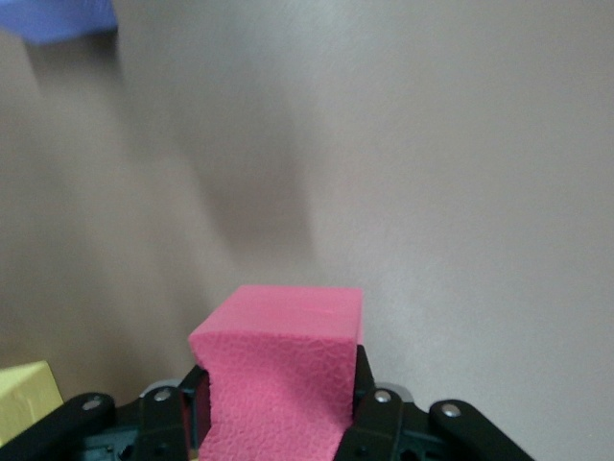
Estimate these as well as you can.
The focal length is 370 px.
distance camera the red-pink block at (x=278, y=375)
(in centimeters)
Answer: approximately 12.7 centimeters
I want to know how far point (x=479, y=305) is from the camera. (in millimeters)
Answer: approximately 292 millimeters
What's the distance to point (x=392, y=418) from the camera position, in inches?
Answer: approximately 4.1 inches
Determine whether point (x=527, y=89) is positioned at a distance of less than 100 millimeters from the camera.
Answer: no
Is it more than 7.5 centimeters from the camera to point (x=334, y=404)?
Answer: yes
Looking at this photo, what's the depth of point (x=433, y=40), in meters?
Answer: approximately 0.254 meters
